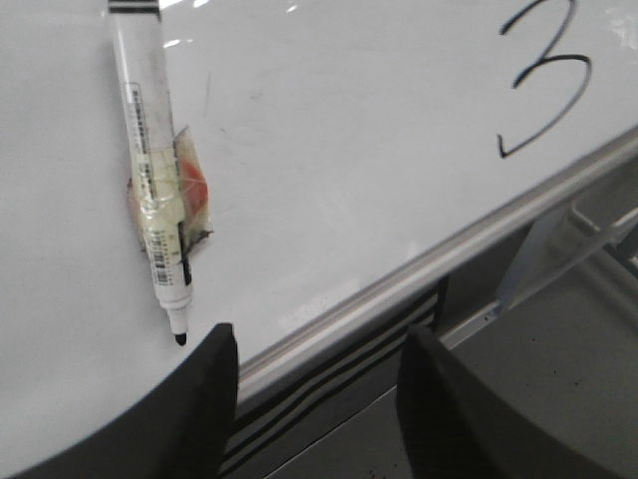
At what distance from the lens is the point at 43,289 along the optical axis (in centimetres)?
19.7

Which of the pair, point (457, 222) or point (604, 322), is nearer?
point (457, 222)

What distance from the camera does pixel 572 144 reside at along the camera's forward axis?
28.8cm

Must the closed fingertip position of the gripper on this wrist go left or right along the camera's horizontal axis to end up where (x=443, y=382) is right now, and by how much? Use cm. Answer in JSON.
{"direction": "right", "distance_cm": 2.2}

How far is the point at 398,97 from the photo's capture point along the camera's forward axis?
0.232 m

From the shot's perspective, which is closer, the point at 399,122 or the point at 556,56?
the point at 399,122

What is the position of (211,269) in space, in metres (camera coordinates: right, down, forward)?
(-0.049, 0.023, 0.222)

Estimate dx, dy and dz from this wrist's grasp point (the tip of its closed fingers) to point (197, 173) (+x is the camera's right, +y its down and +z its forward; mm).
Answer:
(-47, -51, 74)

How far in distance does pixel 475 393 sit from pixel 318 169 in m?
0.155

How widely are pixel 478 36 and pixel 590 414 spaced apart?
1026mm

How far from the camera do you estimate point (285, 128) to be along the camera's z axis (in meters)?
0.215

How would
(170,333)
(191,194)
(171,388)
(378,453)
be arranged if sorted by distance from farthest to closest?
(378,453)
(170,333)
(191,194)
(171,388)

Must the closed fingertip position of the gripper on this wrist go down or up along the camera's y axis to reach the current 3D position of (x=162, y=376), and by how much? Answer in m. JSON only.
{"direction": "down", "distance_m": 0.040}

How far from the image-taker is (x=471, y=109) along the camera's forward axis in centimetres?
25.1

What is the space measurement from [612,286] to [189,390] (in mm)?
1287

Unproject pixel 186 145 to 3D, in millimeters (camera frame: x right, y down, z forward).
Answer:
(-50, -28, 185)

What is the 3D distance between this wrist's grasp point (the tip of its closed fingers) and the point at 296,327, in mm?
138

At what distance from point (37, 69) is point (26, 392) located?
131 millimetres

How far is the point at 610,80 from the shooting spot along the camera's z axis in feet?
0.927

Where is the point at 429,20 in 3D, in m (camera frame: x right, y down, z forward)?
(0.050, -0.090, 0.225)

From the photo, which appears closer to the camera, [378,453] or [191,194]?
[191,194]

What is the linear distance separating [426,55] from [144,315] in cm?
17.4

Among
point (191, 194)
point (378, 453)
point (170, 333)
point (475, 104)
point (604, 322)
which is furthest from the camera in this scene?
point (604, 322)

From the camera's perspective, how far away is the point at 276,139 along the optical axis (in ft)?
0.705

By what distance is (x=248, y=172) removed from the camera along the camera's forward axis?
0.215 meters

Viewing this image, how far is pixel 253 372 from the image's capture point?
24.7 centimetres

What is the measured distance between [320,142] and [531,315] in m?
1.057
